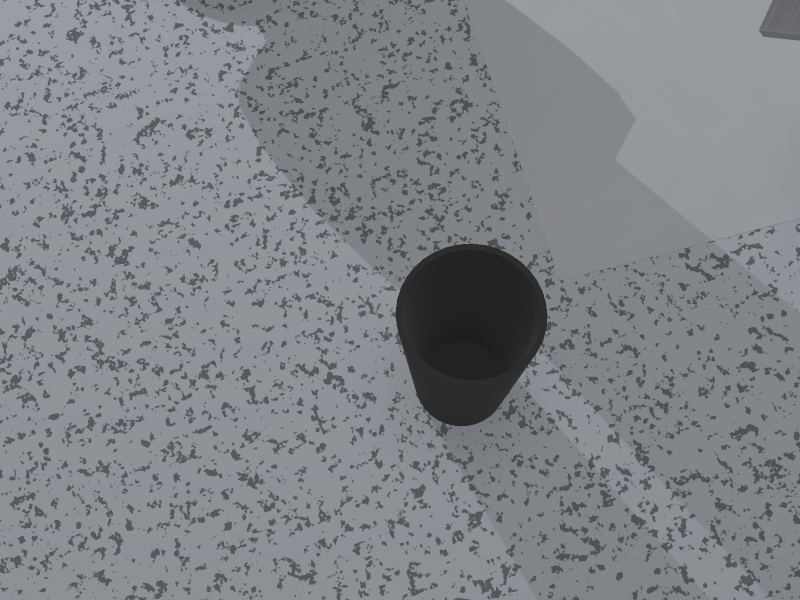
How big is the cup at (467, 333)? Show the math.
Actual size ~ 6.8 cm
Edges: (404, 352), (546, 310)
Apparent size = sqrt((546 - 404)**2 + (352 - 310)**2) = 148 px
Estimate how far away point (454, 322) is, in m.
0.703
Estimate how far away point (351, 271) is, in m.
0.744
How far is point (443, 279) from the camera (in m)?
0.654
